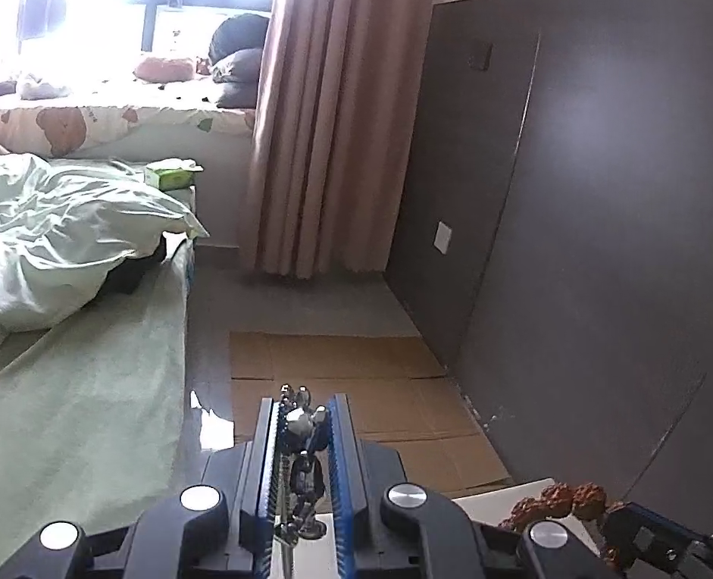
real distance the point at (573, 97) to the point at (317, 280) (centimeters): 127
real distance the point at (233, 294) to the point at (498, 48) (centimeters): 126
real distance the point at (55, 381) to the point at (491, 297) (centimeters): 110
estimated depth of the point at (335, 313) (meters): 1.72
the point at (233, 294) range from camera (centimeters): 171
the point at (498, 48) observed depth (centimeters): 121
